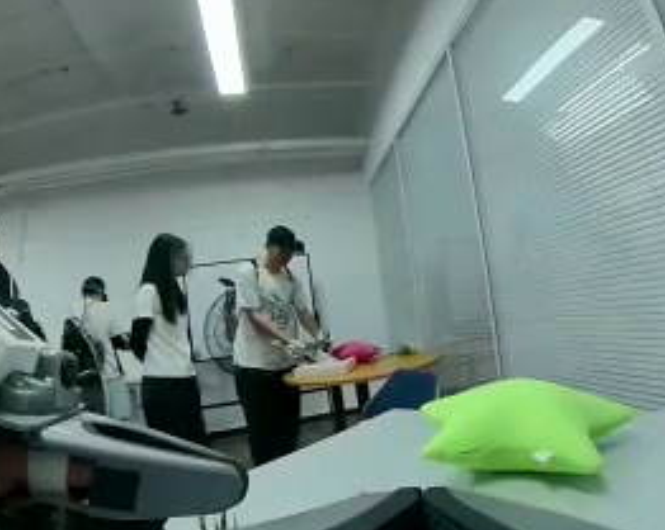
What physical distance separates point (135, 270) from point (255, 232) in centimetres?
126.5

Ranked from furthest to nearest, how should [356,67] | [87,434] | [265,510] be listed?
[356,67] > [265,510] > [87,434]

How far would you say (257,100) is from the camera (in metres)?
3.756

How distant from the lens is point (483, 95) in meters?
1.521

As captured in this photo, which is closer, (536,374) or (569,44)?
(569,44)

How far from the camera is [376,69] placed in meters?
3.101

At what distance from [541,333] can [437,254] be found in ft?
3.359

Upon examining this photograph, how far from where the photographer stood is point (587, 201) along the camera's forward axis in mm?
962

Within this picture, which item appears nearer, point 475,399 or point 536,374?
point 475,399

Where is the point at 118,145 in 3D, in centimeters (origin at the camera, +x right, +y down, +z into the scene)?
(-222.1, -122.5, 387.3)

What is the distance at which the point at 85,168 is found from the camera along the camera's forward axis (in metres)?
3.518

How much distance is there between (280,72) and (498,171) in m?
2.729

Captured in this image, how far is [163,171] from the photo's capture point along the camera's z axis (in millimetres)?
3894

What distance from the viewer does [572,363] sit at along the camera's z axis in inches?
41.95

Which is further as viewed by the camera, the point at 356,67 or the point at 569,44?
the point at 356,67

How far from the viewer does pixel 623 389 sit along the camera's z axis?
835 millimetres

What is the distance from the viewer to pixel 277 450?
2517 millimetres

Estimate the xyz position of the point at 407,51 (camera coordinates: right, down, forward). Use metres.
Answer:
(0.431, -1.406, 2.360)

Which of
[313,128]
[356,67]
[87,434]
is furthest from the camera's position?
[313,128]

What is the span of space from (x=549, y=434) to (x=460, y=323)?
1.541 meters

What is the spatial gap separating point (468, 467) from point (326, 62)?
3.681 meters

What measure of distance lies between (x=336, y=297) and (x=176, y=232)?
174.0 centimetres

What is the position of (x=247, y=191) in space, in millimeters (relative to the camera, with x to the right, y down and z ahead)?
(-870, -746, 4013)
